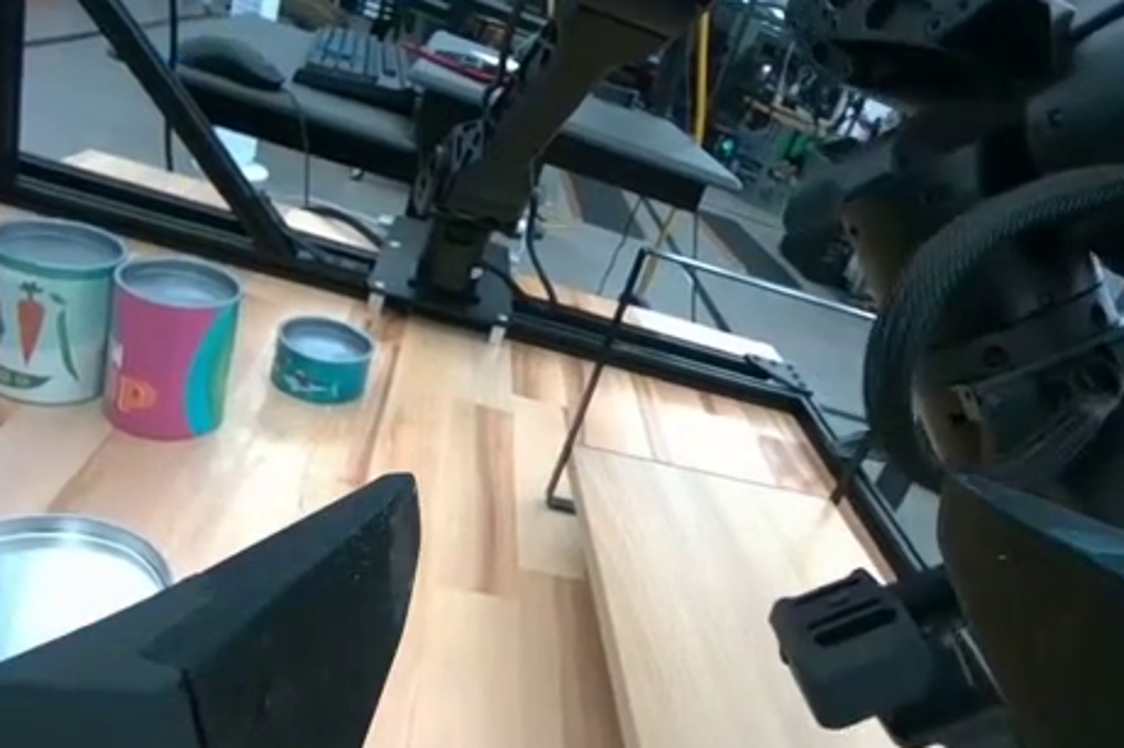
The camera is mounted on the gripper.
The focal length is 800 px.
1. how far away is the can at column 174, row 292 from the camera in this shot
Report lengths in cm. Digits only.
43.5
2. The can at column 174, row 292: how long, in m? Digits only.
0.102
